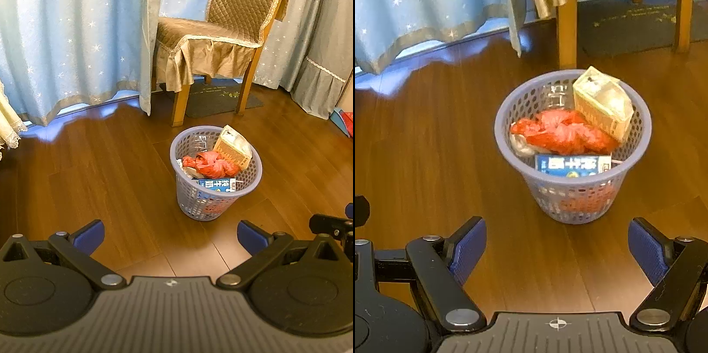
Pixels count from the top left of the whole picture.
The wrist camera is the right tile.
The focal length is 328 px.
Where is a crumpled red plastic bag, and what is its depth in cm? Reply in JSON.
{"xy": [567, 131], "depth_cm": 47.9}
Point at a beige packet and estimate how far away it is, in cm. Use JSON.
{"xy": [602, 103], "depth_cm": 46.7}
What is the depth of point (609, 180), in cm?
43.4
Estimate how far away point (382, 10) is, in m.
0.839
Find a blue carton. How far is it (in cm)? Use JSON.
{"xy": [574, 166], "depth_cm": 50.9}
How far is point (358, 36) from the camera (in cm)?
80.2
